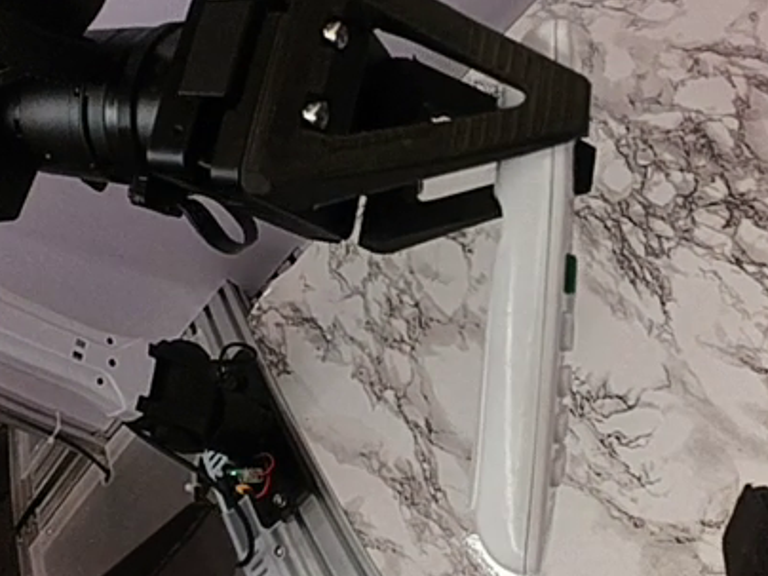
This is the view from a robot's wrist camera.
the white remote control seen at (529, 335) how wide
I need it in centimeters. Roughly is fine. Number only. 2
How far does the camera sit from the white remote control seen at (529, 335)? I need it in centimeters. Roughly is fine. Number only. 15
